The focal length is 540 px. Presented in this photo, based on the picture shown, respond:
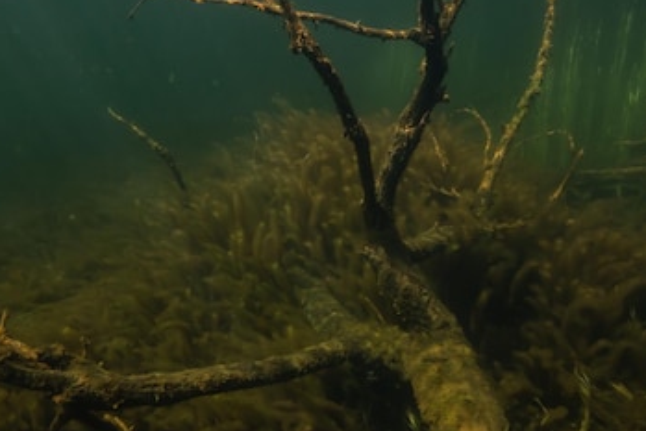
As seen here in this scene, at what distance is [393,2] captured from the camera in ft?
256

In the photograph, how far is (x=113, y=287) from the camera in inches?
228

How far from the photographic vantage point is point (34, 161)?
1735cm

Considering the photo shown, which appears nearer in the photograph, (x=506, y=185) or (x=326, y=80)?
(x=326, y=80)

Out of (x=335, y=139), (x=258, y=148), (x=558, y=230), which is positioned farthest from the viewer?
(x=258, y=148)

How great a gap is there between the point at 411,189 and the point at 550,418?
117 inches

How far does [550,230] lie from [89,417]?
161 inches

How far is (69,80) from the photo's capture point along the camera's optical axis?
57.8 meters

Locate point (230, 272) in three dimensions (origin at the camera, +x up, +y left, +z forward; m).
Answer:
(-0.55, 0.90, 5.15)

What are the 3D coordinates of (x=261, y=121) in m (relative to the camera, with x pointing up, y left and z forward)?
(1.86, 1.21, 10.39)

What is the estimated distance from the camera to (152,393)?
2.58 metres

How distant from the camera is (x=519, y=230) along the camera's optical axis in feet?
15.4

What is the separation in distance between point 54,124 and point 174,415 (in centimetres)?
2646

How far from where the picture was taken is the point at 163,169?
42.2 ft

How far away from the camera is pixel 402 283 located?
143 inches

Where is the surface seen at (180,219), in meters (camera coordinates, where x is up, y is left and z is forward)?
(-0.04, 1.77, 6.55)

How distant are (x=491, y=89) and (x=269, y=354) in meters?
18.4

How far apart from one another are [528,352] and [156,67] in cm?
5587

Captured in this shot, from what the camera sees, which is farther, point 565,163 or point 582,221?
point 565,163

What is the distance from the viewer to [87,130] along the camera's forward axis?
78.3ft

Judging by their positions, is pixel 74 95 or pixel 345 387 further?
pixel 74 95

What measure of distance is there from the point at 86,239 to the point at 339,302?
560 centimetres

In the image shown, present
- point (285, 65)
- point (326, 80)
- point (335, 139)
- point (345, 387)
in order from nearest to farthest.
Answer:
1. point (326, 80)
2. point (345, 387)
3. point (335, 139)
4. point (285, 65)
